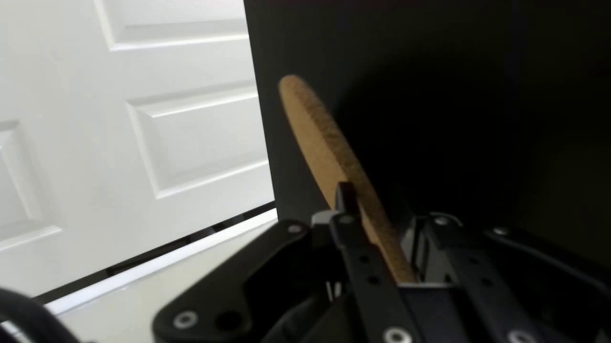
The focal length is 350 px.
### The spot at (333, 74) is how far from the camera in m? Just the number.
0.304

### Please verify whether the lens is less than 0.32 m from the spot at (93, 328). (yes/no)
no

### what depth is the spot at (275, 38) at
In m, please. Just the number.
0.357

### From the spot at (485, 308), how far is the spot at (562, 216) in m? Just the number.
0.153

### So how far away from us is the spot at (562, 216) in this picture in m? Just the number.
0.193

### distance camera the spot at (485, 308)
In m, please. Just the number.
0.078

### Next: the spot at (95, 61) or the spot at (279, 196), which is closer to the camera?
spot at (279, 196)

